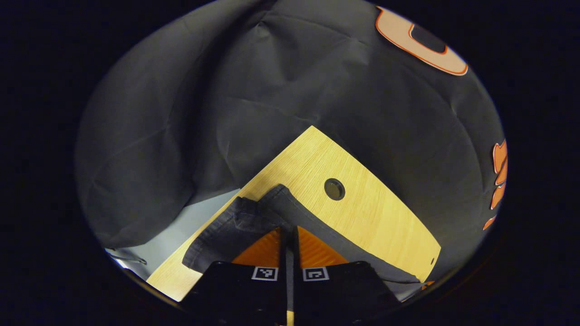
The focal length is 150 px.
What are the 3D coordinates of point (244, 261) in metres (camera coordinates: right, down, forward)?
(-0.031, 0.074, 0.074)

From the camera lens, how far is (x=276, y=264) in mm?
74

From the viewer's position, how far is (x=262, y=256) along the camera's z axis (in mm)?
84

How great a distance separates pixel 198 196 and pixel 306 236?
91.7cm

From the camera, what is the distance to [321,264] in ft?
0.241

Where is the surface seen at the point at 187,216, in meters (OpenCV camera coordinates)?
(-0.692, 0.394, 0.746)

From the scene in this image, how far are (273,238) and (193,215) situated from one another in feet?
3.135

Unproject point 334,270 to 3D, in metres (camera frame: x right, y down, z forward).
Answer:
(0.025, 0.068, 0.059)

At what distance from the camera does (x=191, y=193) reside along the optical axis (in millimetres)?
736

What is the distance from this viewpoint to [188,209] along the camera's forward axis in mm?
770

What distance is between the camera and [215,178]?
777 mm

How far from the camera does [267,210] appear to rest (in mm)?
192

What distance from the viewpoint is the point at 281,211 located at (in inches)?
7.90

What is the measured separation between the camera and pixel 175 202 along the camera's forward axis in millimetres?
619
